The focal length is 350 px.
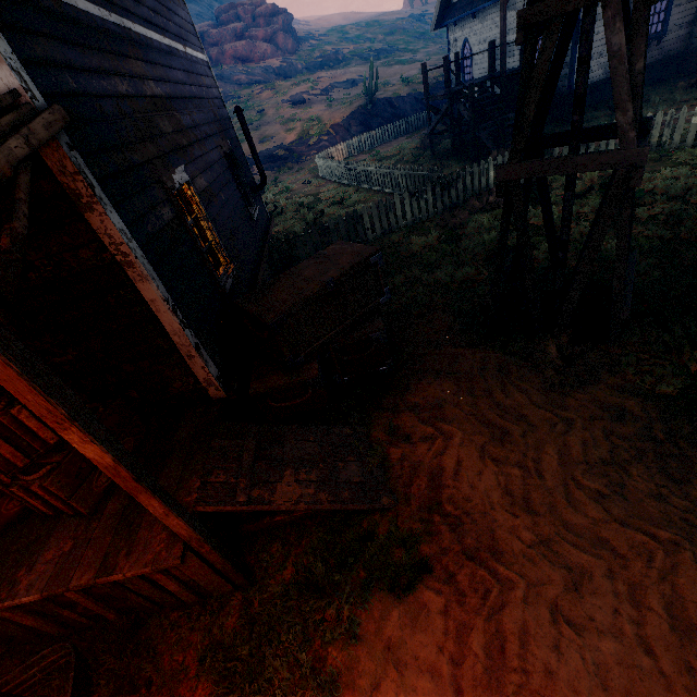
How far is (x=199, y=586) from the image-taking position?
3346mm

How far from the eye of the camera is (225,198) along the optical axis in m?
6.88

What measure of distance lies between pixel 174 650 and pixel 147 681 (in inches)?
11.3

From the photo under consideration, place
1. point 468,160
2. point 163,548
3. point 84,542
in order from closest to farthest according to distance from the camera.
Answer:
point 163,548 < point 84,542 < point 468,160

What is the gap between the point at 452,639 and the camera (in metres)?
2.82

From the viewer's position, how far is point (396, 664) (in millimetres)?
2791

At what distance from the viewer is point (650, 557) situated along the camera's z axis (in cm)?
292

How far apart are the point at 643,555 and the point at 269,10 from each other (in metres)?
59.7

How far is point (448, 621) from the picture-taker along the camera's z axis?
290 cm

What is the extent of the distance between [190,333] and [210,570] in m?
2.39

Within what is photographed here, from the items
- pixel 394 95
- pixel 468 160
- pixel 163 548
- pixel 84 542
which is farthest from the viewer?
pixel 394 95

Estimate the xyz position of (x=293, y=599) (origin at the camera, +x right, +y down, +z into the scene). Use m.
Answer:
(-0.53, 2.40, 3.34)

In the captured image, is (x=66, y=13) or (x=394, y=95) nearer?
(x=66, y=13)

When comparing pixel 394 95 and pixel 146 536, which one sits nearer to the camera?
pixel 146 536

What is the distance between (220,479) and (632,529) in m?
3.83

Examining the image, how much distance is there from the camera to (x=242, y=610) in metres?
3.35

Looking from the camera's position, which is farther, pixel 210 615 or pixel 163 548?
pixel 210 615

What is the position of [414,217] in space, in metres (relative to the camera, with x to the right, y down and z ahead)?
(1.93, -3.84, 10.19)

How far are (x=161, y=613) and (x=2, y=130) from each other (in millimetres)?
4326

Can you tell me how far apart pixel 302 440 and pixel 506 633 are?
8.30 feet

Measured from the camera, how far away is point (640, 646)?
2541 millimetres

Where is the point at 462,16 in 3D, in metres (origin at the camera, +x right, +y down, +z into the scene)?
(6.22, -18.12, 19.05)

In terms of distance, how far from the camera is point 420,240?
9.33 m
